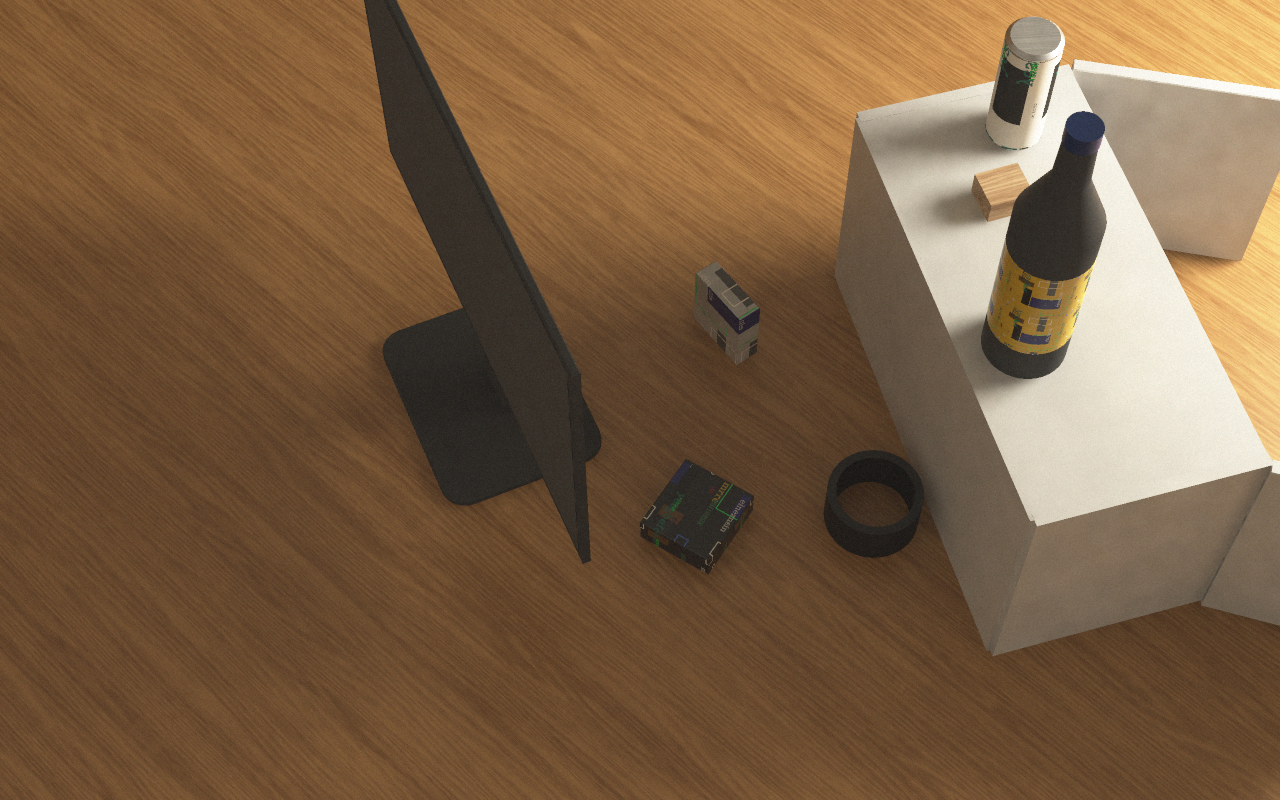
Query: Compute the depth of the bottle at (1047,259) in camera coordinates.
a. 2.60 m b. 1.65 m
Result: b
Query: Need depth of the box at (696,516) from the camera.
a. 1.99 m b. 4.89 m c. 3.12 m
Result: a
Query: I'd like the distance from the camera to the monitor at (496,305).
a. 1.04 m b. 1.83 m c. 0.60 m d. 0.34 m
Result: b
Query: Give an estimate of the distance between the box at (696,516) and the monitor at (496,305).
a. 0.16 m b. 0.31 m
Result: b
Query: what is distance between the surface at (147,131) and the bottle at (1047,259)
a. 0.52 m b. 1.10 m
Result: b
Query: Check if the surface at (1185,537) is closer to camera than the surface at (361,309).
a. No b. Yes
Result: b
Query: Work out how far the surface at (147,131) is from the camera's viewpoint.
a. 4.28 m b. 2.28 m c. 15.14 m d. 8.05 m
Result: b
